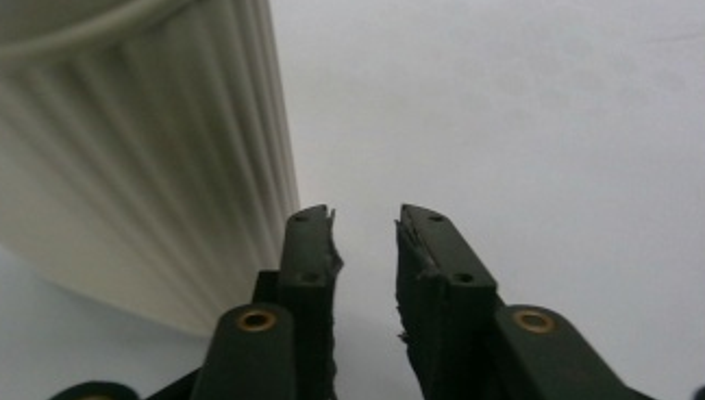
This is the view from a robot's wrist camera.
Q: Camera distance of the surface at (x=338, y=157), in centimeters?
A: Its depth is about 17.3 cm.
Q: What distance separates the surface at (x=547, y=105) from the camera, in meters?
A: Roughly 0.185 m.
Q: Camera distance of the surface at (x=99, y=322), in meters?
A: The camera is 0.142 m from the surface at (x=99, y=322).
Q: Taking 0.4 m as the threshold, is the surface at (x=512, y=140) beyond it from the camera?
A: nope
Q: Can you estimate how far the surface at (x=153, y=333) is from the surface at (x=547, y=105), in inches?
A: Around 6.4 in.
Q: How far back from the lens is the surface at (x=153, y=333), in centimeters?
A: 14.1 cm from the camera.
